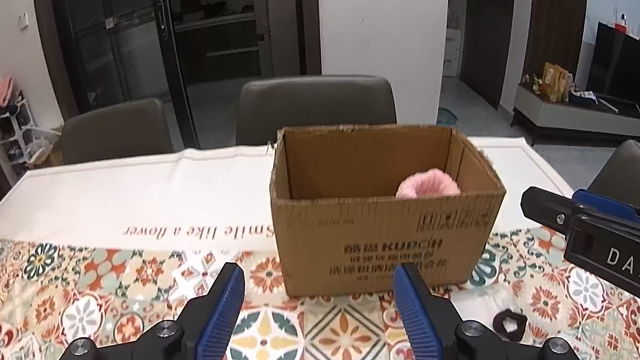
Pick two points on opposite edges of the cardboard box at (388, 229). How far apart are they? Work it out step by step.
Actual size ≈ 19.9 cm
Edge pixels: (385, 126), (390, 289)
Apparent size = √((390 - 385)² + (289 - 126)²) = 163 px
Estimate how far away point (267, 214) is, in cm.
48.4
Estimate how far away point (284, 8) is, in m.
1.30
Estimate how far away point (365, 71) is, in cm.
135.4
